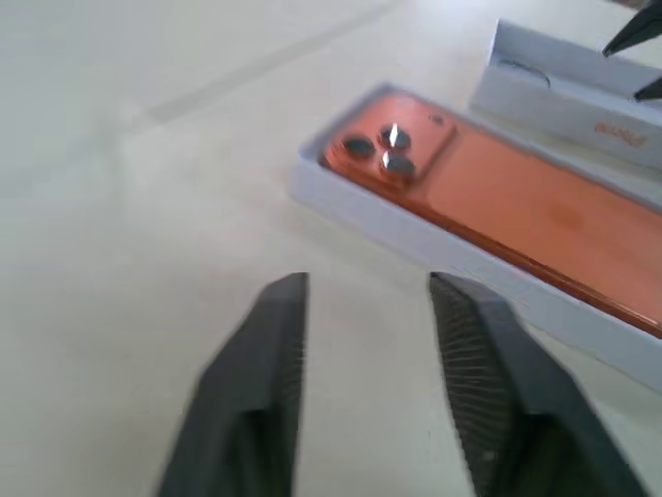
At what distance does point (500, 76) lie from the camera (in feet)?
0.879

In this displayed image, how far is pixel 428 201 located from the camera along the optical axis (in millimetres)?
173

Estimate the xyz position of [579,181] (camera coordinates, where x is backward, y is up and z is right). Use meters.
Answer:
(-0.208, 0.035, 0.127)

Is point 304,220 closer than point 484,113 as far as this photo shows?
Yes

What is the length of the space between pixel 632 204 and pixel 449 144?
0.097 meters

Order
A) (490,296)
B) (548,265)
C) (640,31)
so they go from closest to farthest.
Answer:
1. (490,296)
2. (548,265)
3. (640,31)

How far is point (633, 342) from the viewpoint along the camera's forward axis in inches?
5.95

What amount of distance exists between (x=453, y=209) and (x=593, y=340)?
7.5cm

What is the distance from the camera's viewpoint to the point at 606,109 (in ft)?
0.850

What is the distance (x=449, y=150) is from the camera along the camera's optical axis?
203 millimetres

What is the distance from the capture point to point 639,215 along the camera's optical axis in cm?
19.7

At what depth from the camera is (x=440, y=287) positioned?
9.4 cm

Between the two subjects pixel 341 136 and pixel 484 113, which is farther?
pixel 484 113

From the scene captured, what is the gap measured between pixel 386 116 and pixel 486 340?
0.164 metres

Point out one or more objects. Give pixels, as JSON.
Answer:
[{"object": "phone", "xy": [518, 198]}]

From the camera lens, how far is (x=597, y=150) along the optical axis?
0.278 m

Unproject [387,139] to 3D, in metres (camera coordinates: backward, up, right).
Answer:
(-0.190, 0.052, 0.026)

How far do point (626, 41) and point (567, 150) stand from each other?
0.227 ft
